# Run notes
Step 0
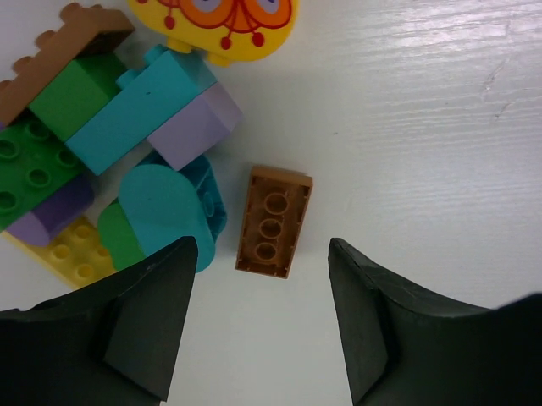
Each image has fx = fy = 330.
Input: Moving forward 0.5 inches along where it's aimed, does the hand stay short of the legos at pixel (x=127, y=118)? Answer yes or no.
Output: Yes.
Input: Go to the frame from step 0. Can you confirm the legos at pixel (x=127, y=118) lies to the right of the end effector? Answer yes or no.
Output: No.
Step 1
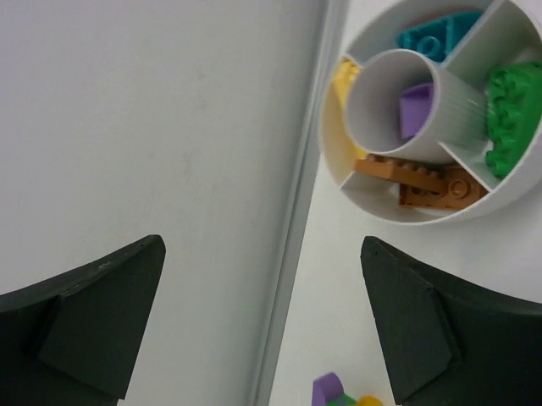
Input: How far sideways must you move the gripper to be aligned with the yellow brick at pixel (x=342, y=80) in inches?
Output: Right: 2.2 inches.
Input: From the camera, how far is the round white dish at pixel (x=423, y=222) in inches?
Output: Around 8.2 inches.
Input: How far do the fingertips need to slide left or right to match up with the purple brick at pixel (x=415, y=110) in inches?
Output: Right: 4.0 inches.
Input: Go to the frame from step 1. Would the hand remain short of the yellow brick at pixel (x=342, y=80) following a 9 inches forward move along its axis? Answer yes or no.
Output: No.
